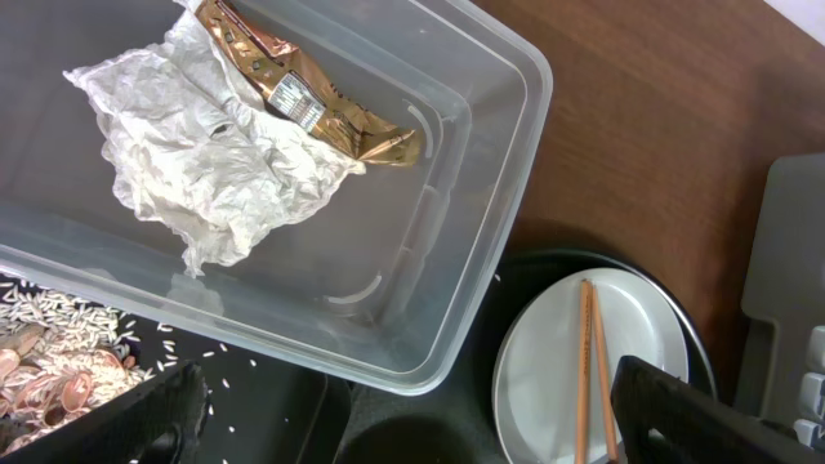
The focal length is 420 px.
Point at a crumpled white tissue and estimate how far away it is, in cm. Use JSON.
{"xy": [213, 148], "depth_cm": 22.7}
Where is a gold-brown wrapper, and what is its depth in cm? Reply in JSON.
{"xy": [311, 96], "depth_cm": 24.9}
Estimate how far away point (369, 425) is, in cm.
29.3
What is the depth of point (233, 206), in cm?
22.9
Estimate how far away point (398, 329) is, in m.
0.271
